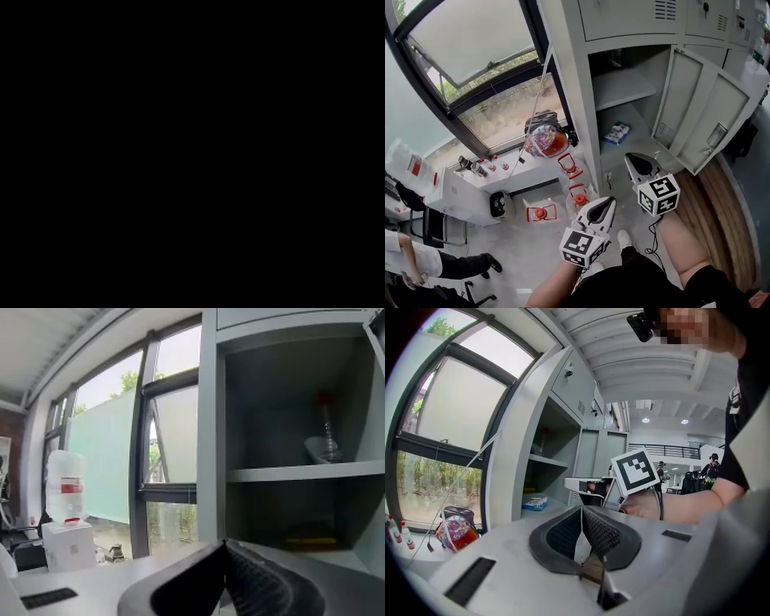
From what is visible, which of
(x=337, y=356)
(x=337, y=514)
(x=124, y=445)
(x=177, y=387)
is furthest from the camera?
(x=124, y=445)

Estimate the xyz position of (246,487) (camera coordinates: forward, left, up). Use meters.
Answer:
(0.483, -0.158, -0.077)

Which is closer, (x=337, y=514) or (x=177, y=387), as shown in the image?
(x=337, y=514)

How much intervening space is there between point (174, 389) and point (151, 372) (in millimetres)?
379

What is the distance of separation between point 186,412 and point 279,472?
1110 mm

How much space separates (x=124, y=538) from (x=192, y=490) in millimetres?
903

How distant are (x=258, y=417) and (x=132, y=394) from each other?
1.356 meters

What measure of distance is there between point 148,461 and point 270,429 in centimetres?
103.3

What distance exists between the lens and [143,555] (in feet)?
4.107

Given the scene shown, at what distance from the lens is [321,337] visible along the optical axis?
0.575ft

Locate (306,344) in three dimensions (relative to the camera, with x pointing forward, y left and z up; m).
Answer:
(0.209, -0.186, 0.206)

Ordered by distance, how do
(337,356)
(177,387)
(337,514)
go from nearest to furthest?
(337,356)
(337,514)
(177,387)

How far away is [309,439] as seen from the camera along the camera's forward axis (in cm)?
40.9

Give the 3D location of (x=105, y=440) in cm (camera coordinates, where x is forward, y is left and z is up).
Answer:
(168.6, 89.4, 21.4)

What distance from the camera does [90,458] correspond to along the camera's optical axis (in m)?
1.818

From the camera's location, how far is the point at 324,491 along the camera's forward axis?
44.5 cm

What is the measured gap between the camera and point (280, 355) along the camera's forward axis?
0.250 metres

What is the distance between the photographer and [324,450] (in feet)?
1.214

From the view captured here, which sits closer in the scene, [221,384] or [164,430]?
[221,384]

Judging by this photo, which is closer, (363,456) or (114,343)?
(363,456)

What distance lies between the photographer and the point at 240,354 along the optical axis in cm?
25.7

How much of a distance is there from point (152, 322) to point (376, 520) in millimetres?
2003

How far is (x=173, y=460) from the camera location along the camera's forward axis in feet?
4.255
